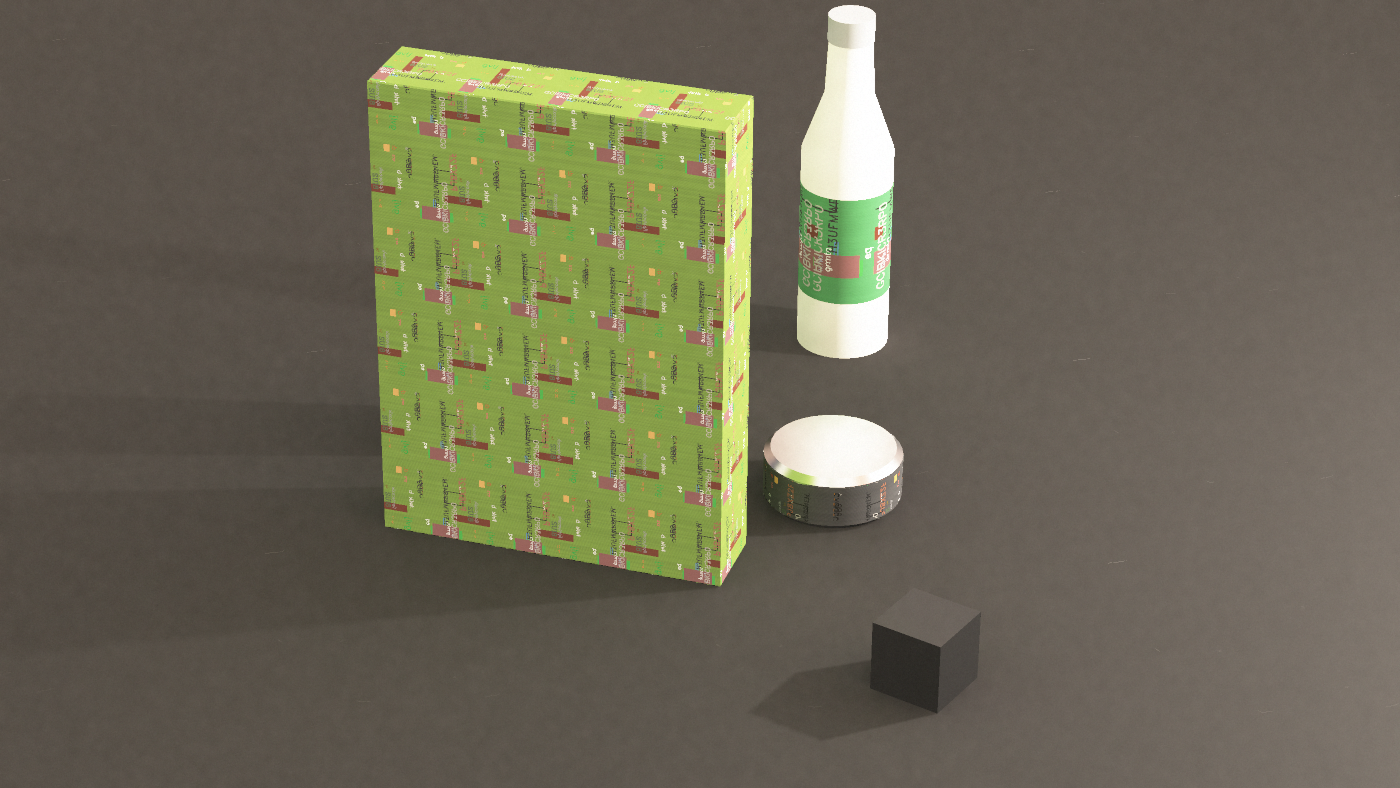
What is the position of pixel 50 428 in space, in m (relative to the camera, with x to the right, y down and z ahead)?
(-0.410, 0.022, 2.266)

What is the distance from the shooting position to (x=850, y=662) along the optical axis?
2.040 meters

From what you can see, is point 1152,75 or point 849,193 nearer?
point 849,193

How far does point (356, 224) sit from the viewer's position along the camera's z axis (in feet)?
8.268

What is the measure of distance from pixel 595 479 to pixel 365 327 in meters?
0.342

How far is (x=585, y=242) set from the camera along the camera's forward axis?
6.648ft

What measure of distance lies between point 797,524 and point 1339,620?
32.8 centimetres

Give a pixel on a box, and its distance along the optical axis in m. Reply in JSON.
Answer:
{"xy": [563, 310], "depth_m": 2.052}

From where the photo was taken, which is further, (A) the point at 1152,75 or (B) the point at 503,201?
(A) the point at 1152,75

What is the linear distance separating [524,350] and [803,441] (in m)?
0.208

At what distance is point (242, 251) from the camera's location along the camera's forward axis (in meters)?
2.482

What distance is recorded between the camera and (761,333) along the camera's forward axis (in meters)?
2.384

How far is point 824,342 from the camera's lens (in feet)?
7.717

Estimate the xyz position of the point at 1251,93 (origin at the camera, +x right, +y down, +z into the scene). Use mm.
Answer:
(418, -228, 2726)

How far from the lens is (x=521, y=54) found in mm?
2779

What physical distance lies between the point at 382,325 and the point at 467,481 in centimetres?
10.9

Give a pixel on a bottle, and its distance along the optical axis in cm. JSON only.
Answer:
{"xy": [846, 201], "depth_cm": 229.9}

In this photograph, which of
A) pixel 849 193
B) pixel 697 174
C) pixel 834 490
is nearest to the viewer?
pixel 697 174

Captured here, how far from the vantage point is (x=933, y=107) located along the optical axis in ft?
8.856
